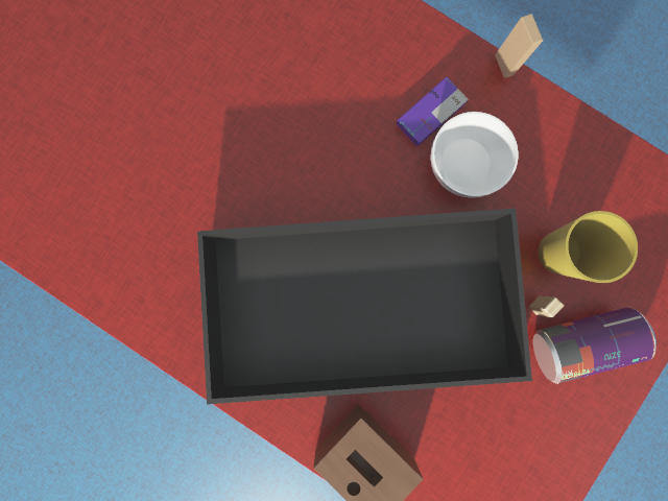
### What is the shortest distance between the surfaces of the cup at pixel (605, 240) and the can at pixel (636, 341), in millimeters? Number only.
52

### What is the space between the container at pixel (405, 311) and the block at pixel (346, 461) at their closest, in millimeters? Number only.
28

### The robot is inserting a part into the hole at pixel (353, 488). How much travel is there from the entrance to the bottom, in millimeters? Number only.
15

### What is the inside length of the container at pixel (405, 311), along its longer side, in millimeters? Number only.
362

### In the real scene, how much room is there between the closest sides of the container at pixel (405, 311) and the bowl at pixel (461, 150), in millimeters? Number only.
20

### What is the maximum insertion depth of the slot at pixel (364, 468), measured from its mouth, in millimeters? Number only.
26

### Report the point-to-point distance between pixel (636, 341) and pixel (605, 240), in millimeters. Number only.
121

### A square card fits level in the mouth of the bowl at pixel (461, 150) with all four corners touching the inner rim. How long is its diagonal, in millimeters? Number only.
100

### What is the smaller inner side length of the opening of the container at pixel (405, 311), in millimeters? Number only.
188

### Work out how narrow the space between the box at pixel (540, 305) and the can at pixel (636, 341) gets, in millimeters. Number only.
14

